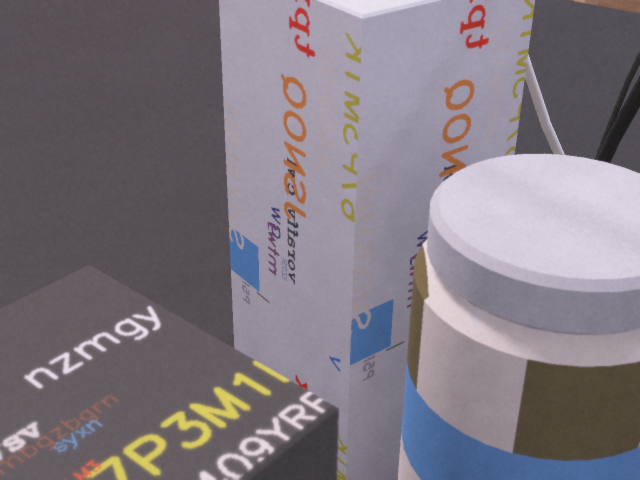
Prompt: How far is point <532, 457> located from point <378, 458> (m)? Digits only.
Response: 0.114

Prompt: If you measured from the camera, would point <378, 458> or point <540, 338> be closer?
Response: point <540, 338>

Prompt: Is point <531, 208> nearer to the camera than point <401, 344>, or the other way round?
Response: point <531, 208>

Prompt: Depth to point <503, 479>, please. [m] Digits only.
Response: 0.230

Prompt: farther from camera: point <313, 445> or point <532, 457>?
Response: point <532, 457>

